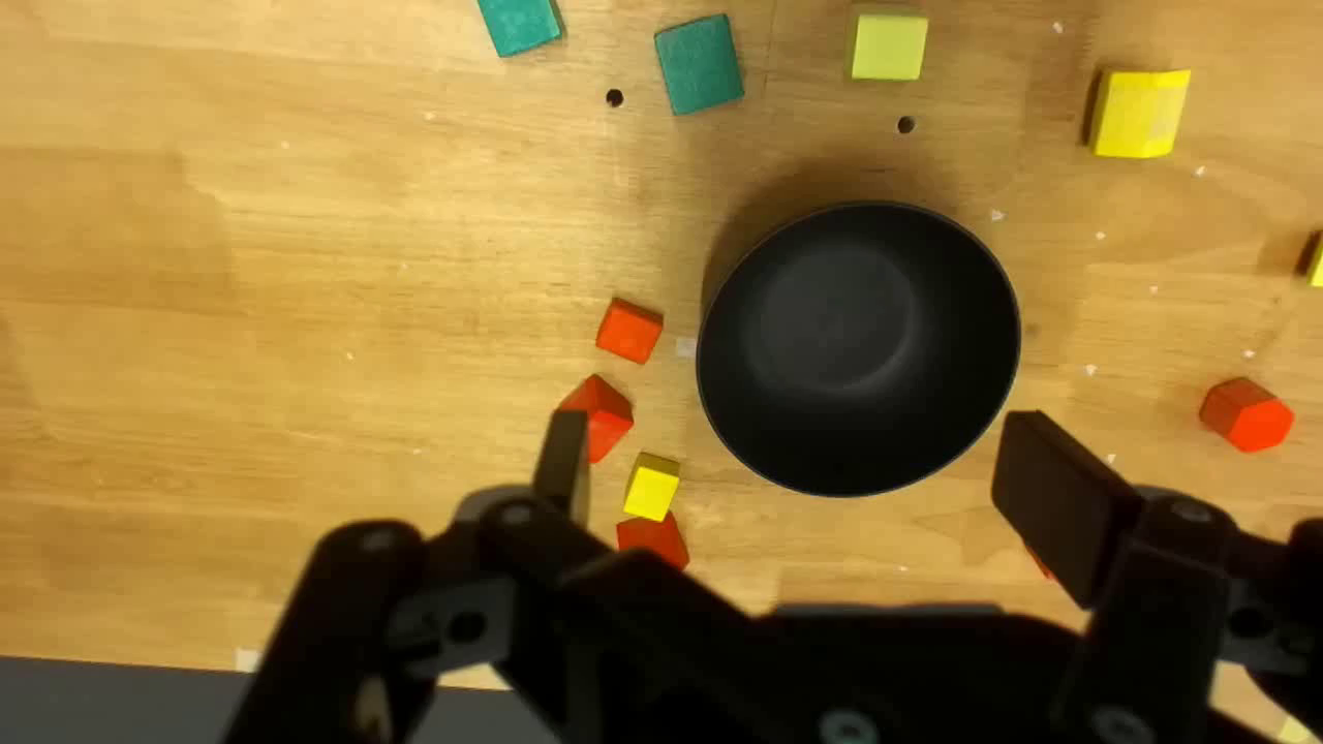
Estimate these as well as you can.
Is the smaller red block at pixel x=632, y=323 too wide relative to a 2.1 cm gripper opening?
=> Yes.
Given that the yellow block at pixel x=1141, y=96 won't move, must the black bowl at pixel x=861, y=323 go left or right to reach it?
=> Right.
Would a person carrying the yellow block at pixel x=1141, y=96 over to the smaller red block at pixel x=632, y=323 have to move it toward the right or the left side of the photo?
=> Left.
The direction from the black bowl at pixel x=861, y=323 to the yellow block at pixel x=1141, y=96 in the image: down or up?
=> Up.
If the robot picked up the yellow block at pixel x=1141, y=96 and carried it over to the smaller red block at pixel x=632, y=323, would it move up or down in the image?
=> Down.
